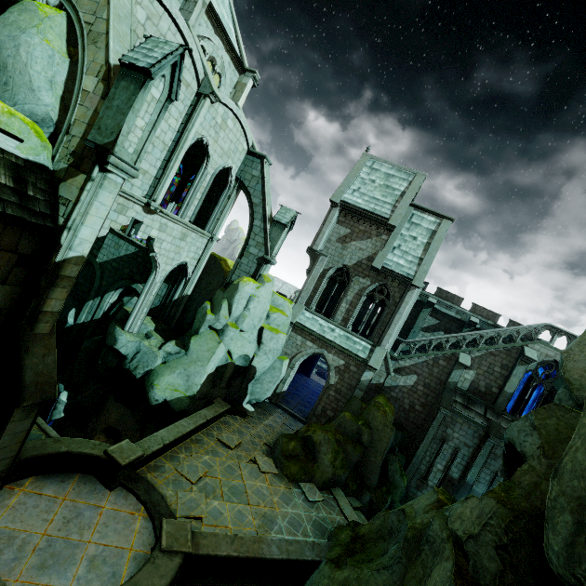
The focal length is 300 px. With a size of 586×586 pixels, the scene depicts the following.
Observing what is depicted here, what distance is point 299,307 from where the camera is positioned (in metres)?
23.1

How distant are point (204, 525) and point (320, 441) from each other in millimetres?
7427

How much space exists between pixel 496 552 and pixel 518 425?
3.21 metres

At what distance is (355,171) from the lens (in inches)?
959

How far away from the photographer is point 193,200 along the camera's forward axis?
57.3ft

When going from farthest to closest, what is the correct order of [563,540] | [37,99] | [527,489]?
[37,99]
[527,489]
[563,540]

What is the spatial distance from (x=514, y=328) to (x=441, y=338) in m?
4.62

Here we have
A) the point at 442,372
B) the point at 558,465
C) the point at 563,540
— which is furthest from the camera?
the point at 442,372

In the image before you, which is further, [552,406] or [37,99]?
[37,99]

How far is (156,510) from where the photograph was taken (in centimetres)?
996

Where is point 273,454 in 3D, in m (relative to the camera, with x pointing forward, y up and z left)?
(16.14, -8.71, 1.08)

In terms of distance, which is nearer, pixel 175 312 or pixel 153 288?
pixel 153 288

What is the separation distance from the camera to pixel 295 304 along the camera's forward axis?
76.4 feet

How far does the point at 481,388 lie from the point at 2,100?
26.9 meters

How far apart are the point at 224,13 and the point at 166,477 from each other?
27.0 metres

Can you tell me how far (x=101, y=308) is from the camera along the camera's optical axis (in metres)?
22.0

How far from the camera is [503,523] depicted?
20.2ft

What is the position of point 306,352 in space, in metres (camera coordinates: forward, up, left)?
(22.32, -4.49, -1.01)

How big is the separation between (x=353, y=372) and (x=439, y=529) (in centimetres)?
1400

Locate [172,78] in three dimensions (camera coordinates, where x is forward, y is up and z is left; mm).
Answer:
(7996, 5782, 3247)

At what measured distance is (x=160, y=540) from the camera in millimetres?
8315

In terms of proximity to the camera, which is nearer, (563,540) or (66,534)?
(563,540)

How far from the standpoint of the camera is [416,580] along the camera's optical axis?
693 centimetres
